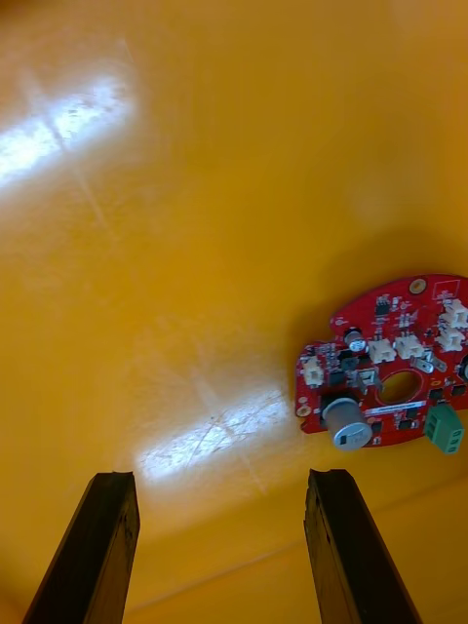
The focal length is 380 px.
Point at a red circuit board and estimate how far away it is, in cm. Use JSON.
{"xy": [419, 306], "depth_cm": 14.3}
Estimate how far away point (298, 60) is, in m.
0.125
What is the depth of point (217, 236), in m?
0.143
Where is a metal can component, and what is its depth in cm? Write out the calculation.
Pixel: (345, 421)
Edge pixels: (335, 401), (358, 448)
Size in pixels = sqrt((358 - 335)^2 + (448 - 401)^2) = 52 px
Real size: about 2.0 cm
Distance from the camera = focal length * real size / size in pixels = 380 * 2.0 / 52 = 14.6 cm
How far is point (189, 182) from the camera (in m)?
0.135
